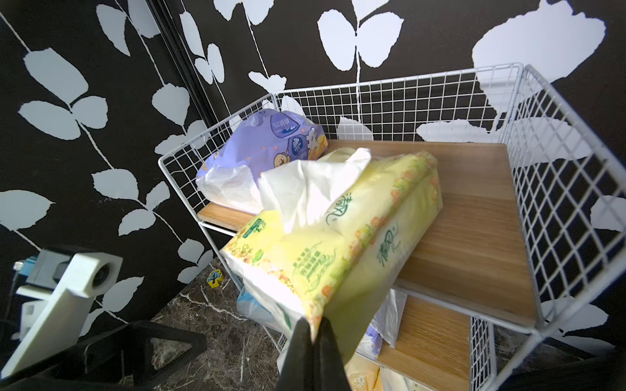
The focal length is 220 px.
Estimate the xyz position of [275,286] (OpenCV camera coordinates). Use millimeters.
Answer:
(-15, 35, 97)

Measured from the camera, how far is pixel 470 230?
0.160 meters

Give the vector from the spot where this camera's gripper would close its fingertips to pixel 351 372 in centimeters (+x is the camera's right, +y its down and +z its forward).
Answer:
(7.7, 24.3, 30.7)

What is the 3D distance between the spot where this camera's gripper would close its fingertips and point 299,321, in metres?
0.013

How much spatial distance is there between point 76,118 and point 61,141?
55 mm

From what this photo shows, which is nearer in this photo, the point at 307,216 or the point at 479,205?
the point at 307,216

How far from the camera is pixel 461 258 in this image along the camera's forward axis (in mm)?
146

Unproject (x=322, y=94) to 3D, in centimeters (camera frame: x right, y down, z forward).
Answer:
(2.6, -19.7, 43.3)

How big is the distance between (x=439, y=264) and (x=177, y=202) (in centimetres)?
74.5

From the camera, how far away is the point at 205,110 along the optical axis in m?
0.686

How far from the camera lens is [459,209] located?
17.7 centimetres

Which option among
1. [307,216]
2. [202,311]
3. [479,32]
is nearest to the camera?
[307,216]

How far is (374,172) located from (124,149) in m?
0.685

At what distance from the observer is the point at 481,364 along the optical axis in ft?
0.648

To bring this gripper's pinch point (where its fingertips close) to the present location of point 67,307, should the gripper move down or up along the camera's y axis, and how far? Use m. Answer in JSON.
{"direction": "down", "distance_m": 0.029}

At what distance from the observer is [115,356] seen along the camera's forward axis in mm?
215

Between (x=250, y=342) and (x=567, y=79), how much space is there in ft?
2.295

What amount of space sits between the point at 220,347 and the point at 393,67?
68.0cm

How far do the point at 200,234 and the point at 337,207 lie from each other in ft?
2.554

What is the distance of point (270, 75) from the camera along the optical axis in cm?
48.2

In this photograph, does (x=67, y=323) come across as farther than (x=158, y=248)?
No

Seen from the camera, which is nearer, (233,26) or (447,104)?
(447,104)

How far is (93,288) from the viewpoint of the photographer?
187 mm

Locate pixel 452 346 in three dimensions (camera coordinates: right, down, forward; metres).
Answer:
(0.159, 0.151, 0.243)

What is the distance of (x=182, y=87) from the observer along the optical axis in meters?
0.638

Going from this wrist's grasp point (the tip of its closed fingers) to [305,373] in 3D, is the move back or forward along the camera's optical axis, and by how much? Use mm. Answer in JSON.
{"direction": "back", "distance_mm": 31}

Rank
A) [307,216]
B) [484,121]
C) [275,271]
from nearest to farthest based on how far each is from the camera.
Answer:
[275,271] → [307,216] → [484,121]
